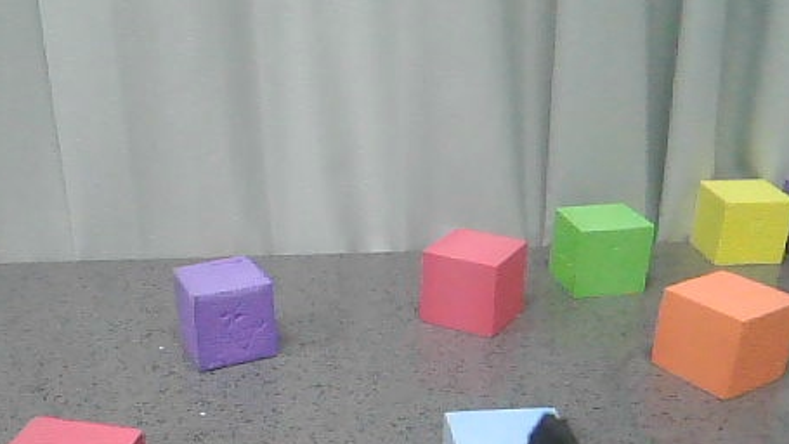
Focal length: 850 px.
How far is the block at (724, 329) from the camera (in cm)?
58.6
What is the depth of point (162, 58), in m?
0.731
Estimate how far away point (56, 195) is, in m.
0.779
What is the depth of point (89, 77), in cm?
73.5
